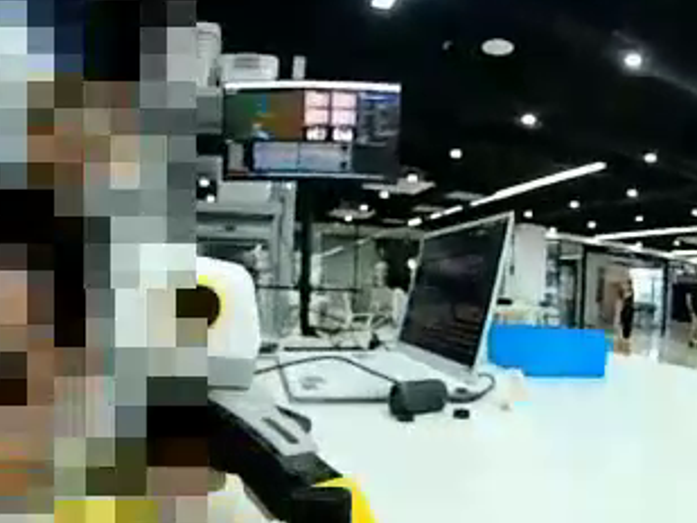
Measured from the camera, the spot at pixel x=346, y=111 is 157 centimeters away.
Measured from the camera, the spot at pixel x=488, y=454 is 43 centimeters away.
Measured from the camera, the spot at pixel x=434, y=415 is 57 centimeters away.
